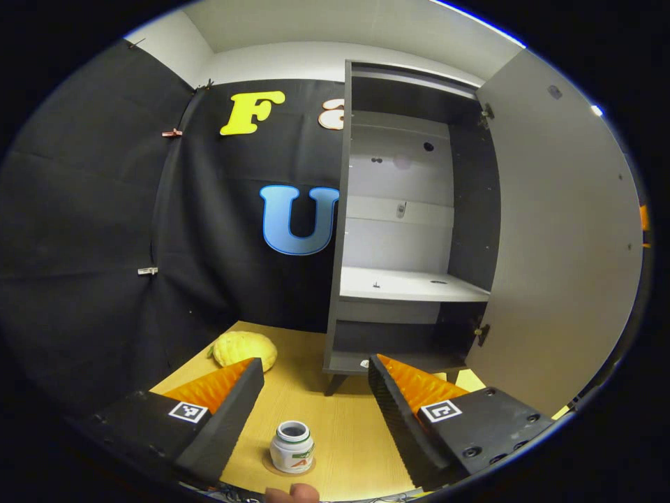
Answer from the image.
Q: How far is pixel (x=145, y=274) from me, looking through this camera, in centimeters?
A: 70.6
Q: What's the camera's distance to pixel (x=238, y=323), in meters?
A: 0.882
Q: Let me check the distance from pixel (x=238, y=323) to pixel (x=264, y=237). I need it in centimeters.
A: 45.8
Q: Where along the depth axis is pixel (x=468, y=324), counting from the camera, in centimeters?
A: 49.7
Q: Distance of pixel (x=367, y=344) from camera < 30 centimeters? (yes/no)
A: No.
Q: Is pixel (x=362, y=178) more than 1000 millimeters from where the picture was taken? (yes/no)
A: No.
